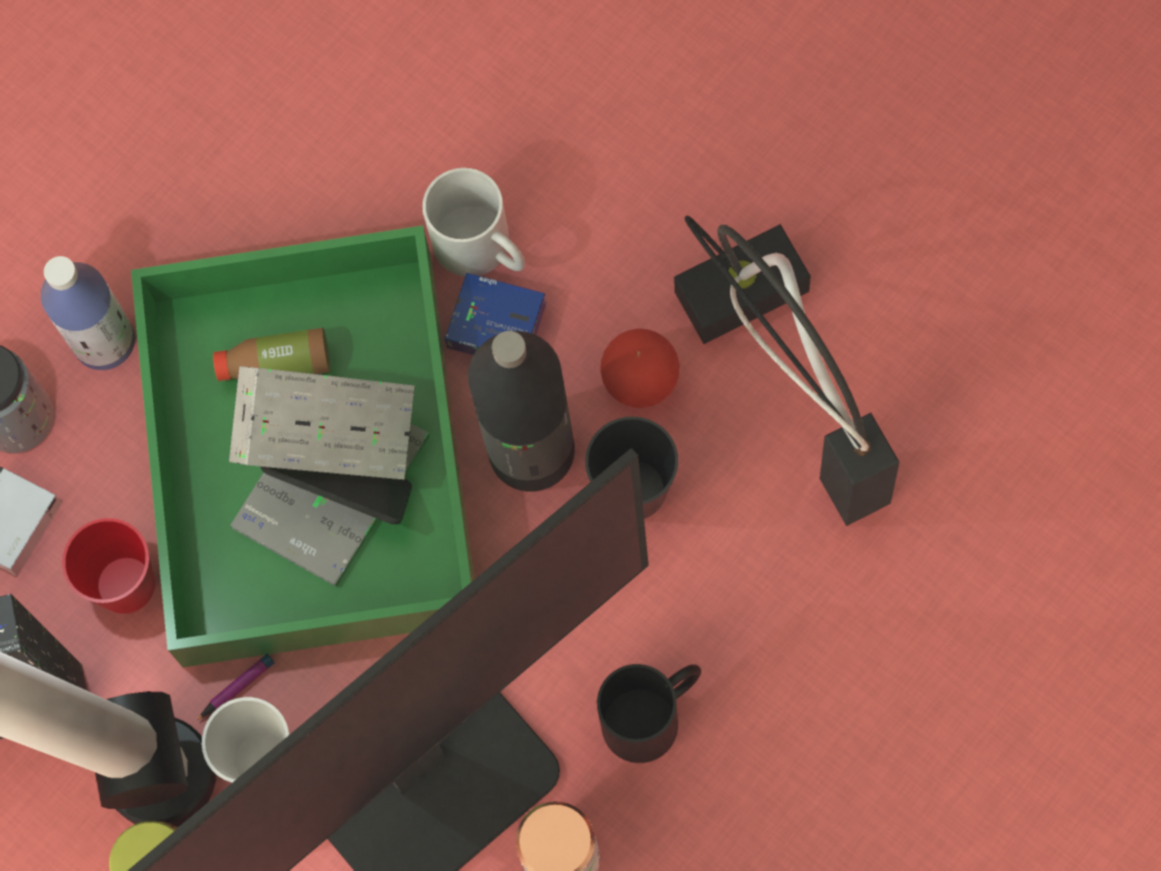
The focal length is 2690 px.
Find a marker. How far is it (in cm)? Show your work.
Location: (238, 684)
Edges: (197, 719), (270, 658)
Size in the image = √((270 − 197)² + (719 − 658)²) = 95 px
Actual size ≈ 9.3 cm
Depth = focal length × actual size ÷ size in the image = 2690 × 9.3 ÷ 95 = 263.3 cm
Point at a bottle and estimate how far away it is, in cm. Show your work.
Location: (522, 409)
Edges: (477, 420), (567, 402)
Size in the image = √((567 − 477)² + (420 − 402)²) = 92 px
Actual size ≈ 8.5 cm
Depth = focal length × actual size ÷ size in the image = 2690 × 8.5 ÷ 92 = 248.5 cm
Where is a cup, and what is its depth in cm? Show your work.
Location: (109, 565)
Edges: (67, 543), (155, 582)
Size in the image = √((155 − 67)² + (582 − 543)²) = 96 px
Actual size ≈ 9.4 cm
Depth = focal length × actual size ÷ size in the image = 2690 × 9.4 ÷ 96 = 263.4 cm
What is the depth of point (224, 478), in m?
2.74
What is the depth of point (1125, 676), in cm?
263.0
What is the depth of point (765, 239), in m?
2.74
